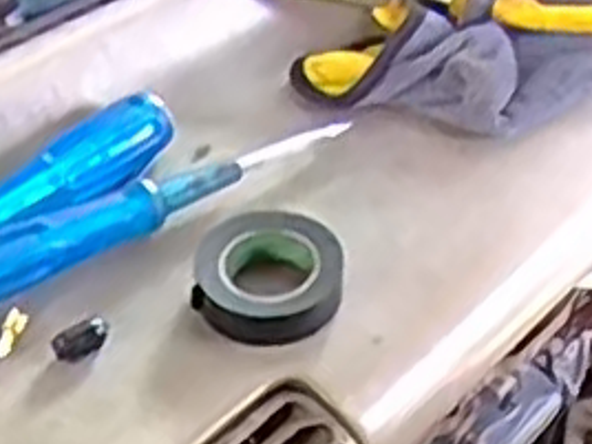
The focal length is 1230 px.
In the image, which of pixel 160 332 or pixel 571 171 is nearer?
pixel 160 332

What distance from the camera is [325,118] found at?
1.761 feet

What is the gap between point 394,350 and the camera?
46.4 centimetres

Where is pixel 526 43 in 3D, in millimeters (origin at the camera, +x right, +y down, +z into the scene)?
(105, -82, 560)

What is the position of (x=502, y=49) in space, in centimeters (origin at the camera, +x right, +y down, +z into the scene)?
(9.2, -7.7, 54.8)

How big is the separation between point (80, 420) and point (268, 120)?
173mm

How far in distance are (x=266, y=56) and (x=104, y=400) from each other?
0.645 ft

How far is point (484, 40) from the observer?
550mm

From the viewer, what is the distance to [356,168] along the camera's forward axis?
51.7 centimetres

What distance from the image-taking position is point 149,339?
0.458 m

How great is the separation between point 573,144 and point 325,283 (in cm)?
14.3

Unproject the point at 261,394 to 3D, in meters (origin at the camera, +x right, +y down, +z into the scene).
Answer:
(-0.012, 0.063, 0.449)

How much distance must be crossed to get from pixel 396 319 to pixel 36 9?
0.838 ft

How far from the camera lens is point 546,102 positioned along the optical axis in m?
0.539

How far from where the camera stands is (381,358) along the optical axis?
0.462 meters

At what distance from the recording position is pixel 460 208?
51.2cm

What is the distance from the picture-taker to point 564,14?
1.869 feet

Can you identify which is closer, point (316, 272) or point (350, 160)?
point (316, 272)

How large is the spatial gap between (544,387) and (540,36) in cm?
38.4

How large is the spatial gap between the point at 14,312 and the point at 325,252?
0.117 m

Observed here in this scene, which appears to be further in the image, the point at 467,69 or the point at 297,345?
the point at 467,69
